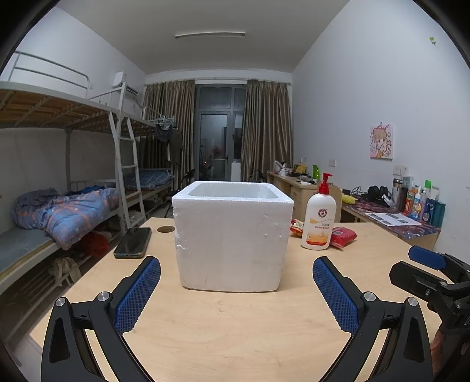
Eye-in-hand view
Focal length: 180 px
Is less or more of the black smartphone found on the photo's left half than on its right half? more
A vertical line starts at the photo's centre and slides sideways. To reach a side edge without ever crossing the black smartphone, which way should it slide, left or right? right
